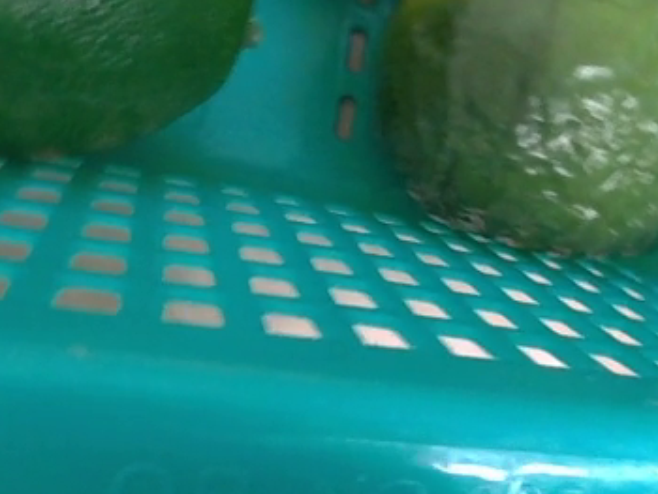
the point at x=309, y=282 to the point at x=485, y=23 dist (inches): 2.2
the point at x=380, y=0 to the point at x=232, y=177 dist (inches): 2.0
the point at x=499, y=423 to the point at x=113, y=186 dist (inches): 3.2
